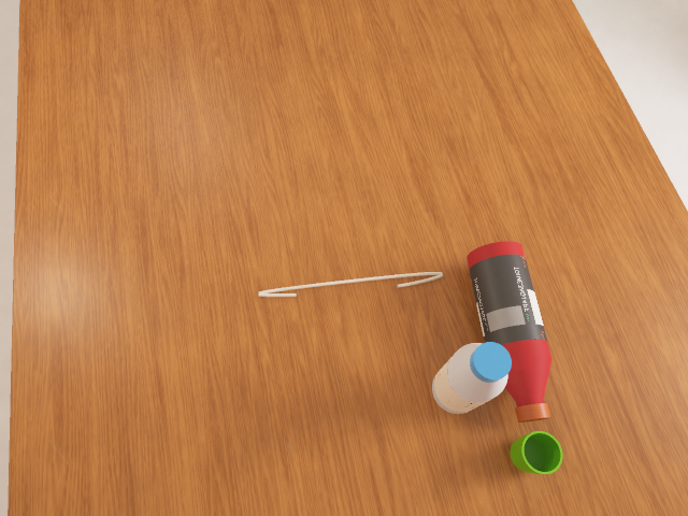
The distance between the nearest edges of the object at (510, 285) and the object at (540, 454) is 1 centimeter.
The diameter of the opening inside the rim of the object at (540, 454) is 3 centimeters.
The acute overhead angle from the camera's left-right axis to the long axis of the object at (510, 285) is 84°.
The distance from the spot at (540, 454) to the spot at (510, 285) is 16 centimeters.
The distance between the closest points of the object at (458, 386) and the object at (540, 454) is 5 centimeters.
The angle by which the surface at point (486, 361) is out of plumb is 90°.
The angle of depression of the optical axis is 67°.
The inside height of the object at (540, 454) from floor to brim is 3 centimeters.
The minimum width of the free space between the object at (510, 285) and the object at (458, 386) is 1 centimeter.
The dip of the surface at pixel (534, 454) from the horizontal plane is 0°.
